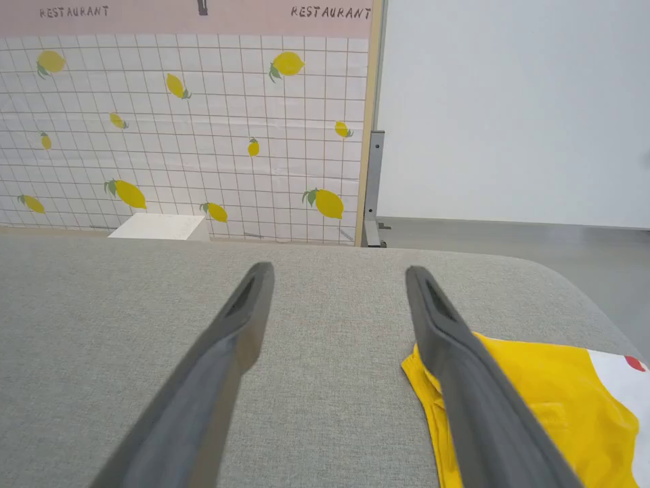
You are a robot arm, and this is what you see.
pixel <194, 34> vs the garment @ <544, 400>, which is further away pixel <194, 34>
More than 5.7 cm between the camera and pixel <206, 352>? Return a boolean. true
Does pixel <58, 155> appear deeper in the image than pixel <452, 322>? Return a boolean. true
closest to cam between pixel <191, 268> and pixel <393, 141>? pixel <191, 268>
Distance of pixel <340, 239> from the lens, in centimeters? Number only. 103.3
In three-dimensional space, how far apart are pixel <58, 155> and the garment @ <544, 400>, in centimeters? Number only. 121.5
